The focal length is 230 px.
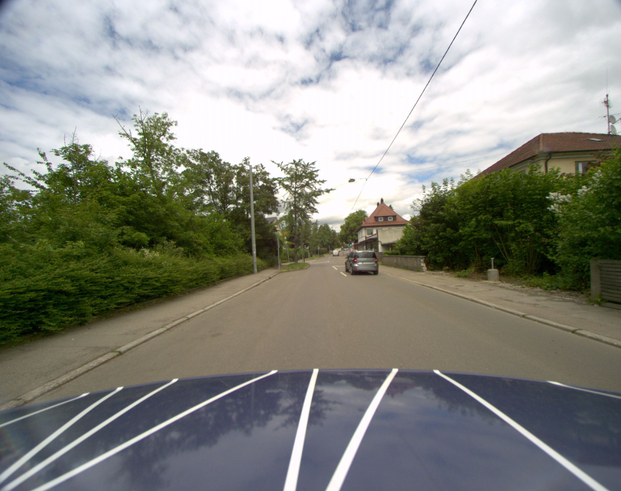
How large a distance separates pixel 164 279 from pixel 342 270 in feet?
46.5

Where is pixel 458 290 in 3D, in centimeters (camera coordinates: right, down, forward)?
(542, 165, 838)

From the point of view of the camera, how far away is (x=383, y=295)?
831 cm

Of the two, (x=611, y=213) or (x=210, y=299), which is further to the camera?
(x=210, y=299)

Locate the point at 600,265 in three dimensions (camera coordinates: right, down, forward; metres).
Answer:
(6.67, 0.46, 5.18)

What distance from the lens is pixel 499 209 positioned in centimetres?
1084

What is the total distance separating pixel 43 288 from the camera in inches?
189

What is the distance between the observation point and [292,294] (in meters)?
9.52

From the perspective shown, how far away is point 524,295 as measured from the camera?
272 inches

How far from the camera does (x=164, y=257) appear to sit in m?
10.1

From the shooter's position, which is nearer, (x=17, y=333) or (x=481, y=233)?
(x=17, y=333)

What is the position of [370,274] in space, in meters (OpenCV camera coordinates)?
(4.09, 1.98, 15.75)

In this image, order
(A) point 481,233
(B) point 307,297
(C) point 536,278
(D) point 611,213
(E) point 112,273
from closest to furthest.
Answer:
1. (D) point 611,213
2. (E) point 112,273
3. (B) point 307,297
4. (C) point 536,278
5. (A) point 481,233

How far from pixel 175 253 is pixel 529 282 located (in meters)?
15.0

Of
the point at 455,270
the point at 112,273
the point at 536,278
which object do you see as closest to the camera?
the point at 112,273

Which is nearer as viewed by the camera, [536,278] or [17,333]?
[17,333]

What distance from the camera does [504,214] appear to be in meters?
10.5

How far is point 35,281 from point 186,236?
21.7 ft

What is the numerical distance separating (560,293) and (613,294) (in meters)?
2.18

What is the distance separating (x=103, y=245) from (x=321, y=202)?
21.2 meters

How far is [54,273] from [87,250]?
1539mm

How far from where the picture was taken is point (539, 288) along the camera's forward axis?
25.3 feet

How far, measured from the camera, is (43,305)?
4.75 metres
